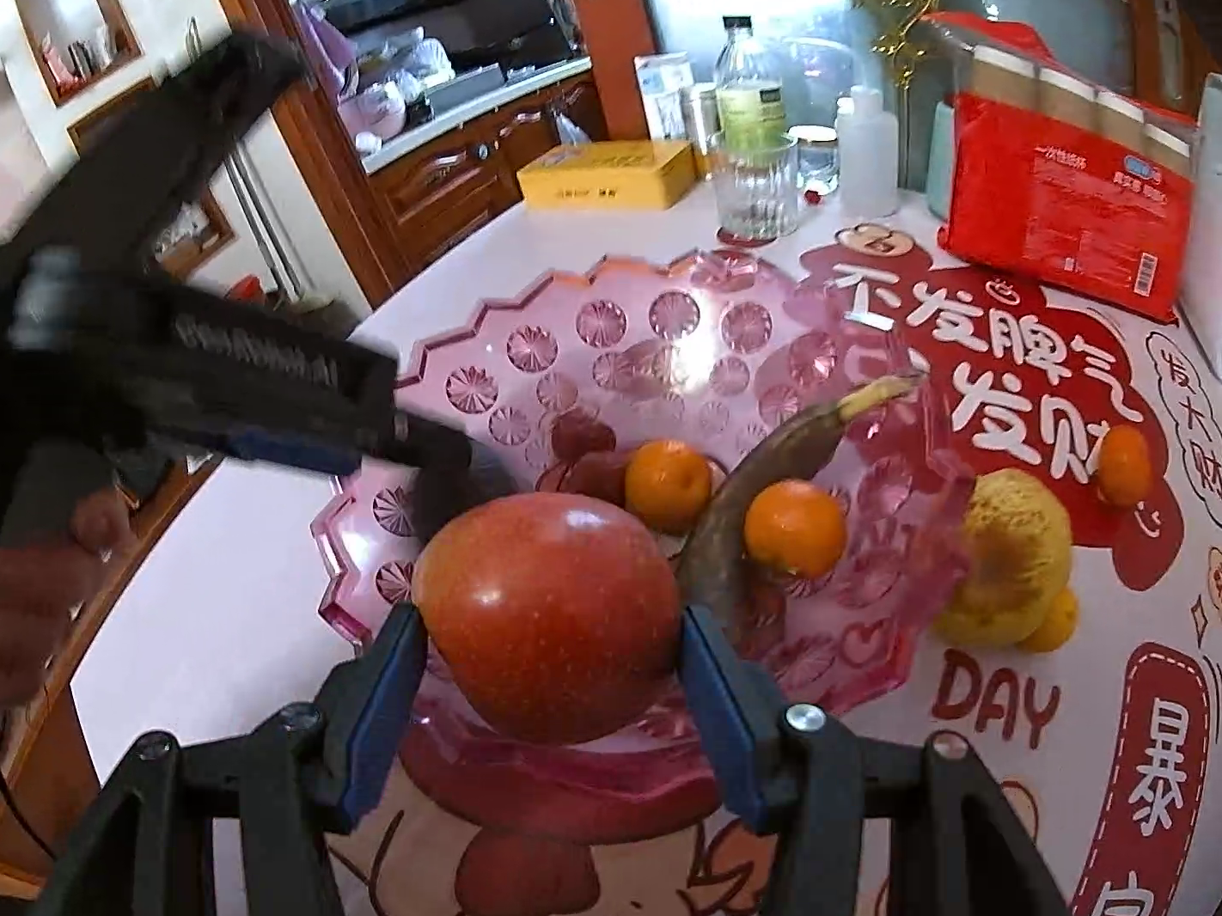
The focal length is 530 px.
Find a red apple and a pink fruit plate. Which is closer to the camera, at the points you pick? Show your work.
Red apple: pixel (550, 607), depth ≈ 9.8 cm
Pink fruit plate: pixel (708, 348), depth ≈ 27.9 cm
Compare the depths: 9.8 < 27.9
Closer: red apple
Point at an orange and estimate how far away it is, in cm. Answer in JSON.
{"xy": [794, 522], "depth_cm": 17.2}
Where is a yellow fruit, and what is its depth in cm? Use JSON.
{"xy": [994, 584], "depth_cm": 13.4}
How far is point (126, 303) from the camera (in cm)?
6.4
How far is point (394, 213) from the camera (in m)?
1.221
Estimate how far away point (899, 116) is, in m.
0.390
